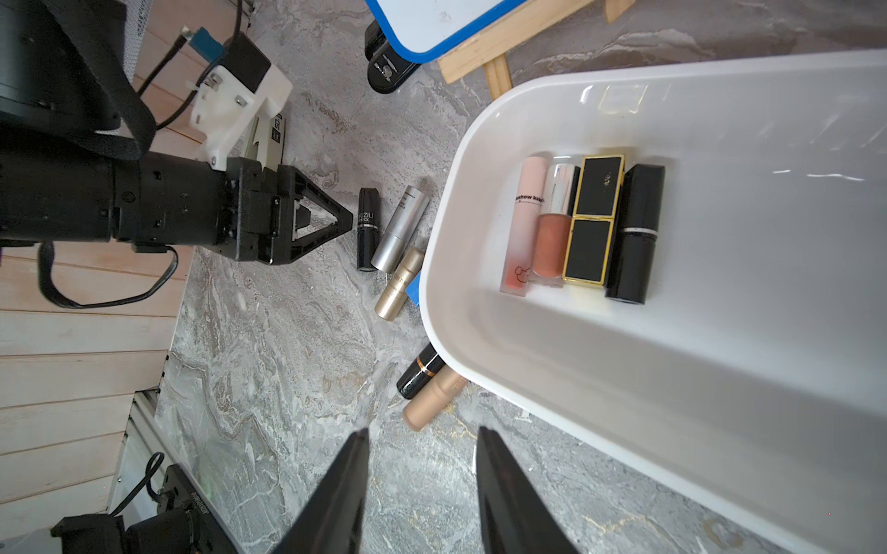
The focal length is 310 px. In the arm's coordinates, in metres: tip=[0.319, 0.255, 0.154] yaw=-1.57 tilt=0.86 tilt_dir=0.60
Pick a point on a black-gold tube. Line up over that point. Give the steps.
Black-gold tube: pixel (422, 372)
Where the gripper would land: (442, 451)
Offset right in the image ≈ -0.089 m
Offset up in the image ≈ 0.009 m
Image right, in the arm's axes = (cos(yaw), sin(yaw)) = (cos(-1.57), sin(-1.57)) = (0.001, -1.000)
Image up, in the arm's axes = (-sin(yaw), cos(yaw)) = (1.000, 0.001)
Move = offset right * image right + offset up * image up = -0.089 * (0.001, -1.000) + 0.009 * (1.000, 0.001) = (0.009, 0.089) m
New position = tip + move = (0.319, 0.255) + (0.009, 0.089) = (0.328, 0.344) m
Distance to move = sqrt(0.009^2 + 0.089^2) = 0.089 m
Lined up to begin with (within 0.02 m)? 0.089 >= 0.02, so no
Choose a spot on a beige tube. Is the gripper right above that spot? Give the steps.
Beige tube: pixel (432, 398)
Where the gripper would land: (442, 451)
Offset right in the image ≈ -0.079 m
Offset up in the image ≈ -0.008 m, ignoring height (the point only appears above the landing spot because of the viewpoint)
Image right, in the arm's axes = (cos(yaw), sin(yaw)) = (cos(-1.57), sin(-1.57)) = (0.001, -1.000)
Image up, in the arm's axes = (-sin(yaw), cos(yaw)) = (1.000, 0.001)
Move = offset right * image right + offset up * image up = -0.079 * (0.001, -1.000) + (-0.008) * (1.000, 0.001) = (-0.008, 0.079) m
New position = tip + move = (0.319, 0.255) + (-0.008, 0.079) = (0.311, 0.334) m
Distance to move = sqrt((-0.008)^2 + 0.079^2) = 0.079 m
Lined up (within 0.02 m)? 0.079 >= 0.02, so no
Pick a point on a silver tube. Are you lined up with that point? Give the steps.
Silver tube: pixel (400, 228)
Where the gripper would land: (442, 451)
Offset right in the image ≈ -0.110 m
Offset up in the image ≈ 0.123 m
Image right, in the arm's axes = (cos(yaw), sin(yaw)) = (cos(-1.57), sin(-1.57)) = (0.001, -1.000)
Image up, in the arm's axes = (-sin(yaw), cos(yaw)) = (1.000, 0.001)
Move = offset right * image right + offset up * image up = -0.110 * (0.001, -1.000) + 0.123 * (1.000, 0.001) = (0.123, 0.110) m
New position = tip + move = (0.319, 0.255) + (0.123, 0.110) = (0.442, 0.365) m
Distance to move = sqrt(0.123^2 + 0.110^2) = 0.165 m
Lined up (within 0.02 m)? 0.165 >= 0.02, so no
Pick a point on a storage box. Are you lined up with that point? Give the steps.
Storage box: pixel (446, 240)
Where the gripper would land: (442, 451)
Offset right in the image ≈ -0.043 m
Offset up in the image ≈ 0.092 m
Image right, in the arm's axes = (cos(yaw), sin(yaw)) = (cos(-1.57), sin(-1.57)) = (0.001, -1.000)
Image up, in the arm's axes = (-sin(yaw), cos(yaw)) = (1.000, 0.001)
Move = offset right * image right + offset up * image up = -0.043 * (0.001, -1.000) + 0.092 * (1.000, 0.001) = (0.092, 0.043) m
New position = tip + move = (0.319, 0.255) + (0.092, 0.043) = (0.411, 0.298) m
Distance to move = sqrt(0.092^2 + 0.043^2) = 0.102 m
Lined up (within 0.02 m)? 0.102 >= 0.02, so no
